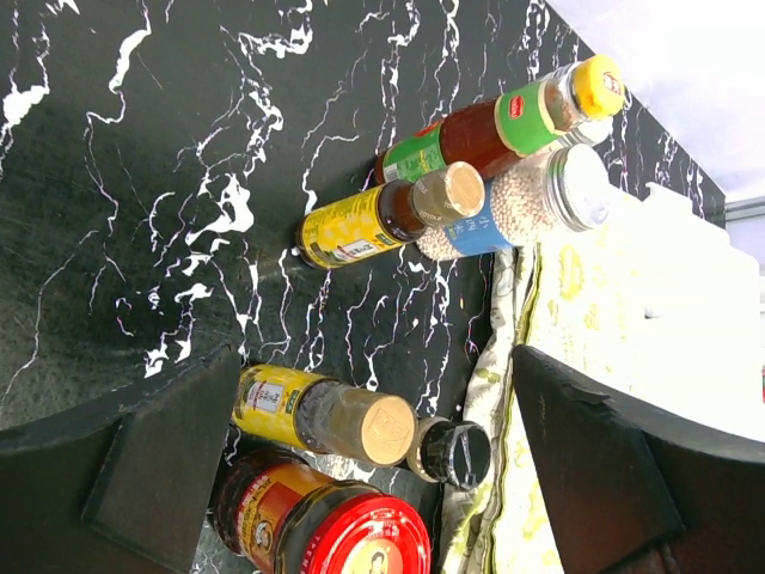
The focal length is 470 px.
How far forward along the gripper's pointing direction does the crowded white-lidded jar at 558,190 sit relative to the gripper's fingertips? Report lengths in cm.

roughly 15.7 cm

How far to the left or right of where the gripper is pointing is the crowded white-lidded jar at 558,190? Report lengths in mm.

111 mm to the right

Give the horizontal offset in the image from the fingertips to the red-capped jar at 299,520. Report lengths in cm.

3.6 cm to the left

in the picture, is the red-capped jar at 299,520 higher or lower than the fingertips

lower

